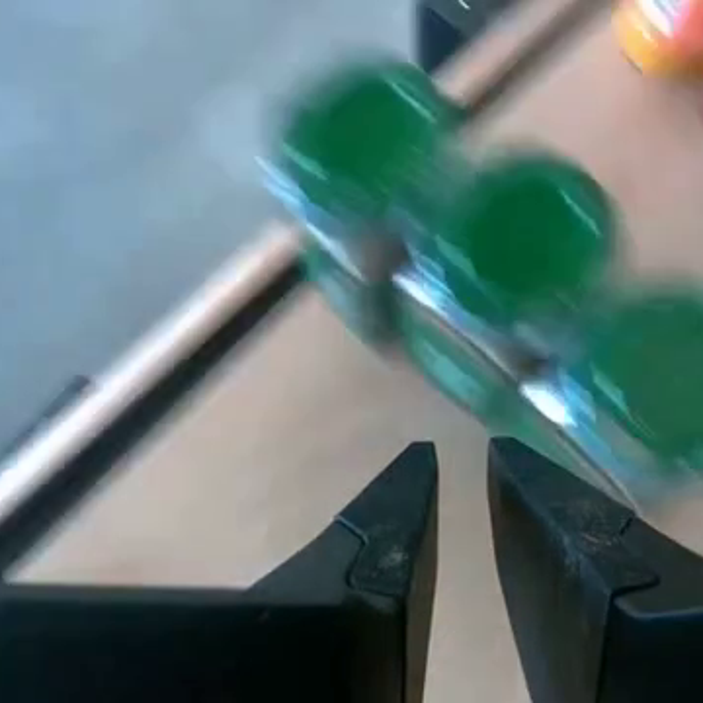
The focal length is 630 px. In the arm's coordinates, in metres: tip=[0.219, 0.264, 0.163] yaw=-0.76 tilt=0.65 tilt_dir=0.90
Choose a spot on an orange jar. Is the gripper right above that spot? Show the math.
Orange jar: at (672, 55)
Spot straight below the gripper: (448, 511)
Error right in the picture: about 0.096 m
Error up in the picture: about 0.181 m
Picture right, in the arm's axes = (cos(yaw), sin(yaw)) = (cos(-0.76), sin(-0.76)) = (0.725, -0.689)
Picture up, in the arm's axes = (-sin(yaw), cos(yaw)) = (0.689, 0.725)
Move = error right * picture right + error up * picture up = 0.096 * (0.725, -0.689) + 0.181 * (0.689, 0.725) = (0.194, 0.065) m
Goal = tip + move = (0.219, 0.264) + (0.194, 0.065) = (0.413, 0.329) m
Length of the move = sqrt(0.194^2 + 0.065^2) = 0.205 m
Lined up (within 0.02 m)? 0.205 >= 0.02, so no
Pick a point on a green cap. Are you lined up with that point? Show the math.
Green cap: at (680, 370)
Spot straight below the gripper: (448, 511)
Error right in the picture: about 0.047 m
Error up in the picture: about 0.021 m
Picture right, in the arm's axes = (cos(yaw), sin(yaw)) = (cos(-0.76), sin(-0.76)) = (0.725, -0.689)
Picture up, in the arm's axes = (-sin(yaw), cos(yaw)) = (0.689, 0.725)
Move = error right * picture right + error up * picture up = 0.047 * (0.725, -0.689) + 0.021 * (0.689, 0.725) = (0.049, -0.017) m
Goal = tip + move = (0.219, 0.264) + (0.049, -0.017) = (0.268, 0.247) m
Length of the move = sqrt(0.049^2 + (-0.017)^2) = 0.052 m
Lined up (within 0.02 m)? 0.052 >= 0.02, so no
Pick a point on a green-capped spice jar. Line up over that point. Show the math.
Green-capped spice jar: at (356, 163)
Spot straight below the gripper: (448, 511)
Error right in the picture: about -0.021 m
Error up in the picture: about 0.071 m
Picture right, in the arm's axes = (cos(yaw), sin(yaw)) = (cos(-0.76), sin(-0.76)) = (0.725, -0.689)
Picture up, in the arm's axes = (-sin(yaw), cos(yaw)) = (0.689, 0.725)
Move = error right * picture right + error up * picture up = -0.021 * (0.725, -0.689) + 0.071 * (0.689, 0.725) = (0.034, 0.066) m
Goal = tip + move = (0.219, 0.264) + (0.034, 0.066) = (0.253, 0.330) m
Length of the move = sqrt(0.034^2 + 0.066^2) = 0.074 m
Already lined up (within 0.02 m)? 0.074 >= 0.02, so no
